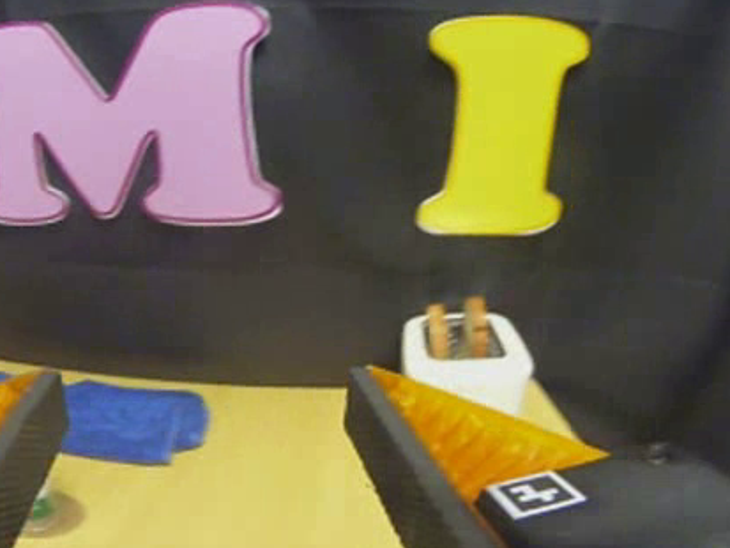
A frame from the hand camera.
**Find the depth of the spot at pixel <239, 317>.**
26.9 inches from the camera.

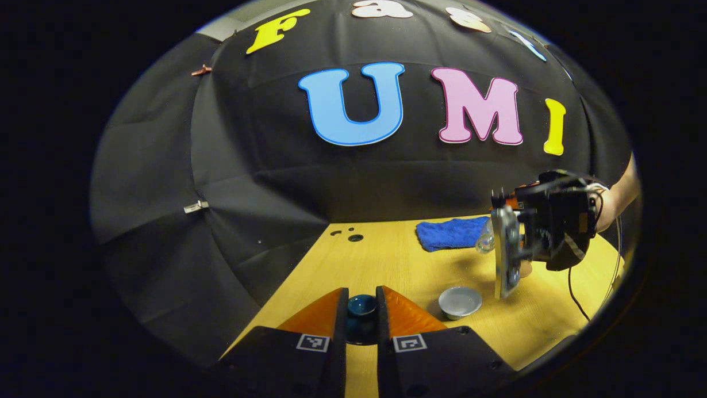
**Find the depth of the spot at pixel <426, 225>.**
23.3 inches from the camera.

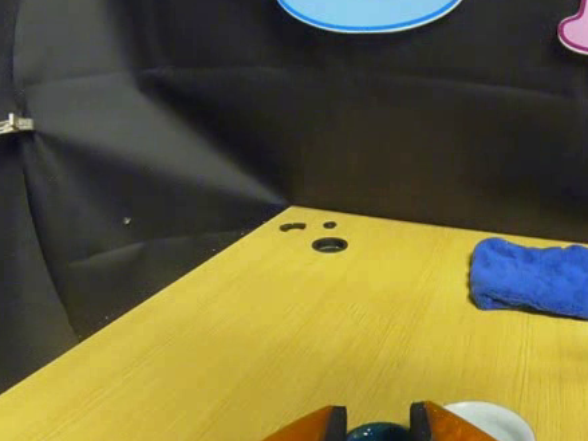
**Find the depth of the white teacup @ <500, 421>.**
9.8 inches from the camera.

